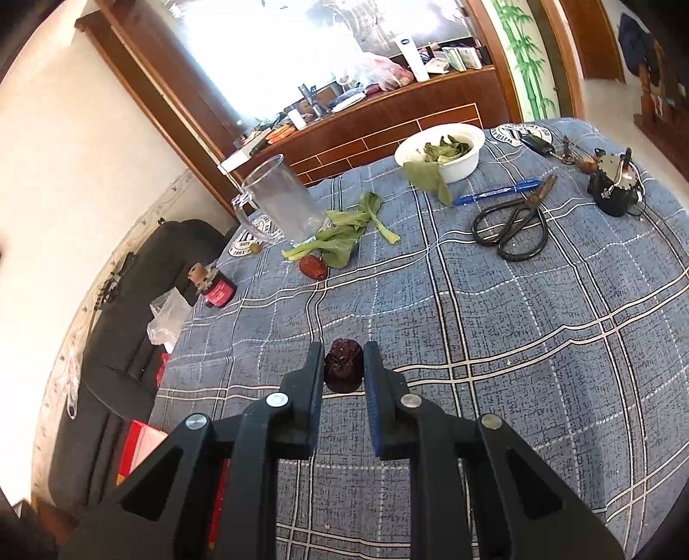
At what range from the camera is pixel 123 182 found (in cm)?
103.5

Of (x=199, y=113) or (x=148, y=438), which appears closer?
(x=148, y=438)

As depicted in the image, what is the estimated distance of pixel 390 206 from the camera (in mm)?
397

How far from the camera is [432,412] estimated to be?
71 millimetres

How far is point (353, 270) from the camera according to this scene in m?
0.346

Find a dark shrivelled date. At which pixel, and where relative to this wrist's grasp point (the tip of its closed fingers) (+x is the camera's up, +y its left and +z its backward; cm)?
(343, 365), offset (0.1, 0.0, 1.7)

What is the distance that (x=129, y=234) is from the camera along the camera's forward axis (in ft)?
3.574

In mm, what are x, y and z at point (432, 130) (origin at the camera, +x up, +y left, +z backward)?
(274, -162, -395)

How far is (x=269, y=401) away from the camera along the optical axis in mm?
76

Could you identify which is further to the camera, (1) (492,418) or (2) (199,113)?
(2) (199,113)

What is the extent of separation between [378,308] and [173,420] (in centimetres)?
38.0

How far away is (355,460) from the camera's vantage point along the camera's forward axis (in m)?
0.192

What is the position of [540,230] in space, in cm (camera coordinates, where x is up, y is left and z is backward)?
(6.1, -22.4, -23.3)

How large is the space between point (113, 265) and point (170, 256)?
37.5 cm

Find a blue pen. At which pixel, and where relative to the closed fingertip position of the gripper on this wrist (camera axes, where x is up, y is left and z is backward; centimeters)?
(495, 193), offset (15.7, -20.2, -16.3)

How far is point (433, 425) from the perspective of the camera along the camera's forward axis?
6.5 centimetres

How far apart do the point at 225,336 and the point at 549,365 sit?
42.9 centimetres

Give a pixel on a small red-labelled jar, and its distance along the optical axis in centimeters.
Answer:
(218, 291), 44.7 centimeters

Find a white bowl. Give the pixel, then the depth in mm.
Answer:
(457,166), 320 mm

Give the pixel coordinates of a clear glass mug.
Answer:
(278, 200)

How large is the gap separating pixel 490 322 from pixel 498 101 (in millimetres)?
766

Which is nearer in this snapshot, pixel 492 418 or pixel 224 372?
pixel 492 418
